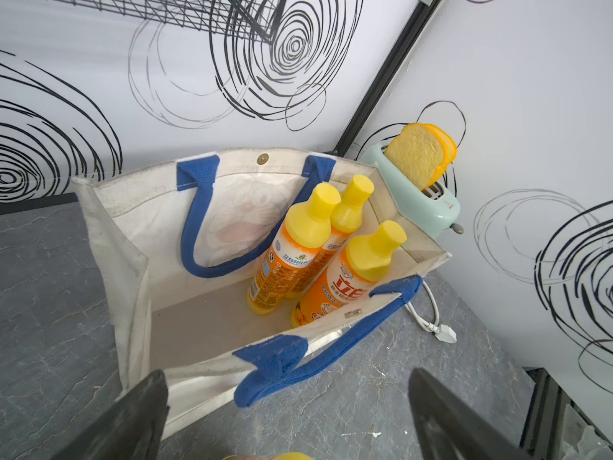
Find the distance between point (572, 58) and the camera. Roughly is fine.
From the lens, point (572, 58) is about 0.49 m away.
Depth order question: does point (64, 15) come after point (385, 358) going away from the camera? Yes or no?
No.
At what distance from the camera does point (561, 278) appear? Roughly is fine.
Measured from the camera, point (561, 278) is 0.57 m away.
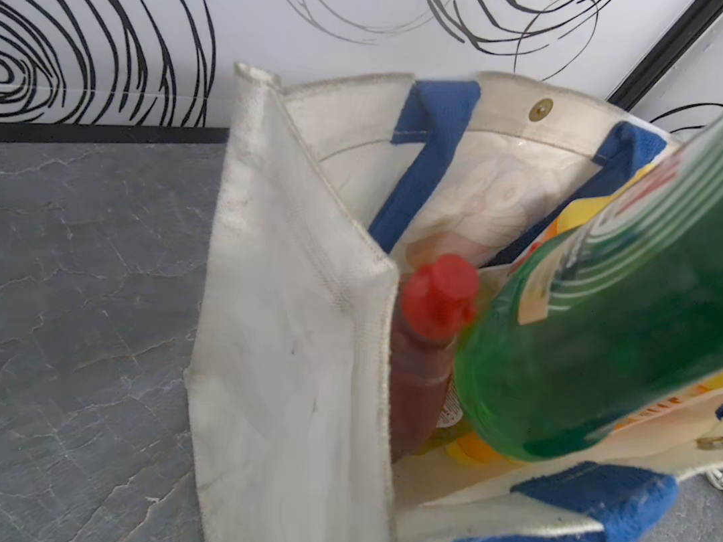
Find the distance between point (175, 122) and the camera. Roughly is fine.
From the lens, point (175, 122) is about 0.47 m away.
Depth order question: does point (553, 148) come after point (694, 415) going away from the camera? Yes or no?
Yes.
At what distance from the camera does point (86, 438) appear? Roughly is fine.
Measured from the camera, point (86, 438) is 0.29 m away.
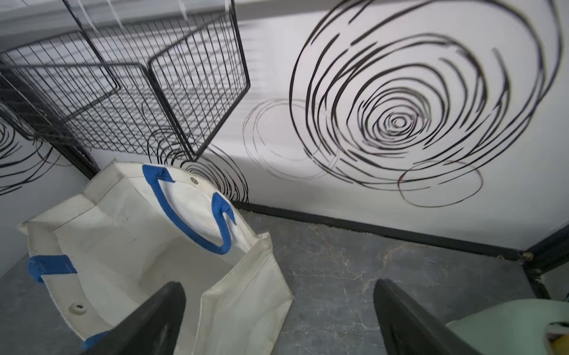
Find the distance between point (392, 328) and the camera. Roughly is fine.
From the lens, point (392, 328) is about 0.08 m away.
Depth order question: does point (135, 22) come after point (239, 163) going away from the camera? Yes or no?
No.
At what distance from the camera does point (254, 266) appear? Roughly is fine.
Measured from the camera, point (254, 266) is 0.22 m away.
